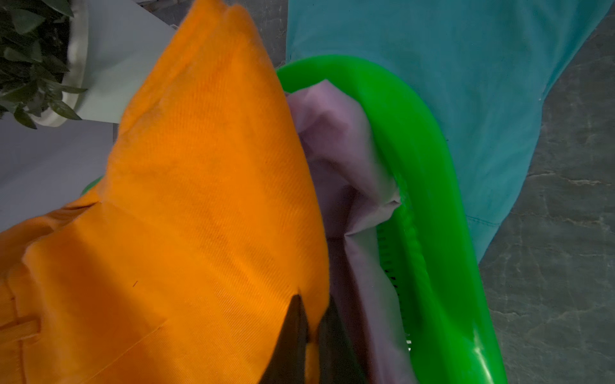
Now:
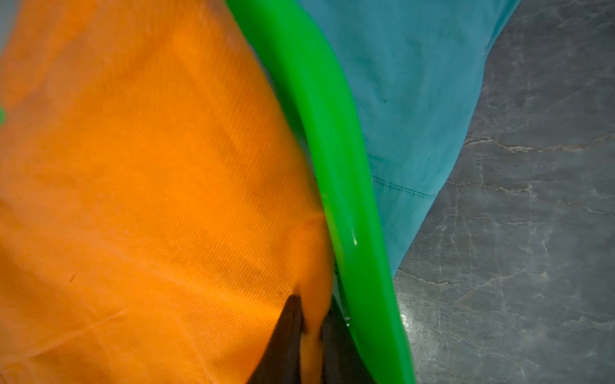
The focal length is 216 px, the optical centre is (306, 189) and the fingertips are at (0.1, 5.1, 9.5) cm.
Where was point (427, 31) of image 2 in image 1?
[485, 83]
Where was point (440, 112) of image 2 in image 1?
[500, 148]
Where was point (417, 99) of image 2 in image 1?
[478, 139]
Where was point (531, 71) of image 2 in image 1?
[590, 112]
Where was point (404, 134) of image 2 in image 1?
[467, 167]
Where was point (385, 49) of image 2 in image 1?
[449, 98]
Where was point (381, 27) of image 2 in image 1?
[446, 81]
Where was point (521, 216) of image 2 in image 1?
[594, 248]
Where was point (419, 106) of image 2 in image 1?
[481, 145]
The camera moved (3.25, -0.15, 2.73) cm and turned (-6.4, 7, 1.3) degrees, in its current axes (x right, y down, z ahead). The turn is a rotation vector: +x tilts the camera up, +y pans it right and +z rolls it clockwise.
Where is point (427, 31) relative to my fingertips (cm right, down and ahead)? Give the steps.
Match in image 1: (485, 83)
Lens distortion: small, but non-square pixels can throw off triangulation
Estimated depth ≈ 12.6 cm
Right of the camera ≈ 7.0 cm
Down from the camera ≈ -8.6 cm
Offset = (right, down, depth) - fingertips = (7.0, -8.6, 12.6) - (0.1, 5.1, 9.5) = (6.9, -13.7, 3.1) cm
Between the fingers? no
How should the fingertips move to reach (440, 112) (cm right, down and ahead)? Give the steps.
Match in image 1: (500, 148)
Lens distortion: small
Without the rotation = (500, 148) rotated by (6.4, -7, -1.3) degrees = (460, 124)
Shift in x = 460 - 440 = 20 px
Pixels from centre = 460 - 306 = 154 px
Depth = (focal length × move right - pixels from centre × move ahead) / shift = (216 × 3.25 - 154 × 2.73) / 20 = (702 - 420.42) / 20 = 281.58 / 20 = 14.1 cm
Right of the camera ≈ 8.7 cm
Down from the camera ≈ -4.7 cm
Offset = (right, down, depth) - fingertips = (8.7, -4.7, 14.1) - (0.1, 5.1, 9.5) = (8.6, -9.8, 4.6) cm
Between the fingers? no
